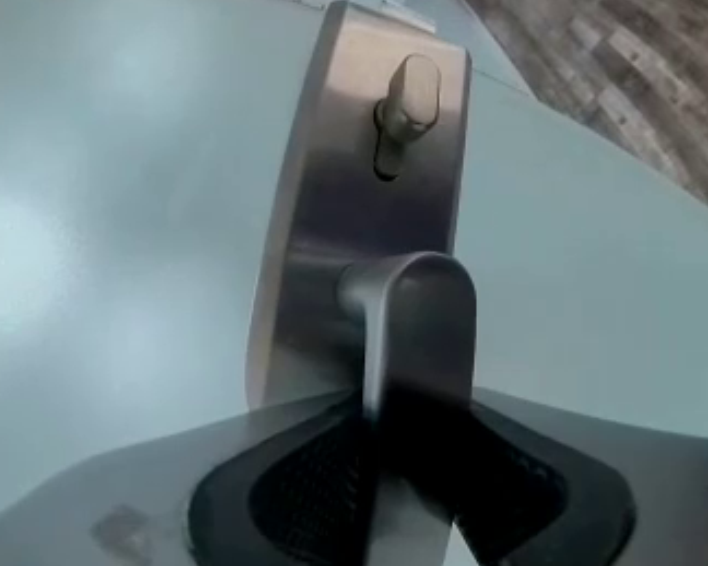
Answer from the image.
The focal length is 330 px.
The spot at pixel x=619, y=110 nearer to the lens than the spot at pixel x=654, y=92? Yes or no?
no

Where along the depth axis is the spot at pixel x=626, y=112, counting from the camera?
698 mm

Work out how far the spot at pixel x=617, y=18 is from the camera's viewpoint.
665 mm

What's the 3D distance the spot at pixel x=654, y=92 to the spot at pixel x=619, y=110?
125 mm

